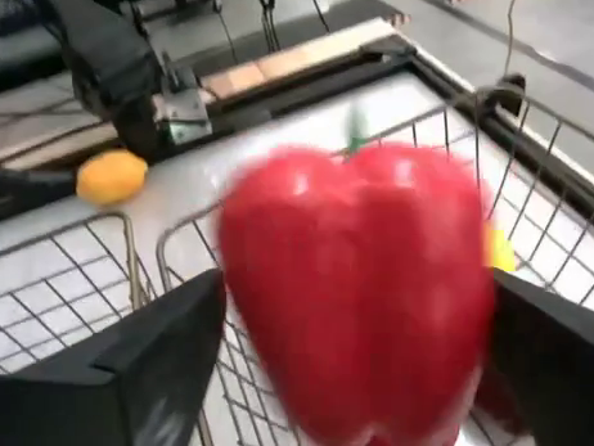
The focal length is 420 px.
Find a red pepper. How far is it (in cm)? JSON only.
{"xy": [356, 288], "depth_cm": 8.9}
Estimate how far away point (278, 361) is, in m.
0.096
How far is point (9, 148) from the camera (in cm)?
60.2
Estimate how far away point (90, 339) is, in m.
0.068
